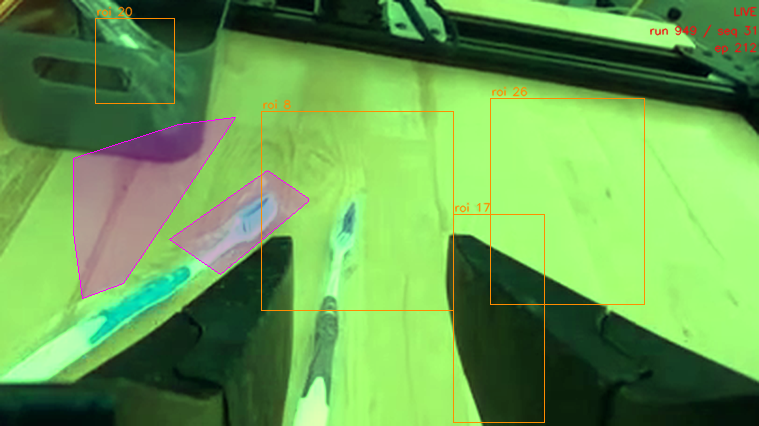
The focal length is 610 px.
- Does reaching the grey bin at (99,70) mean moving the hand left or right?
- Left.
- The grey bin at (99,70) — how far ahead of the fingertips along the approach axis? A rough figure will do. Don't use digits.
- Twenty-three centimetres.
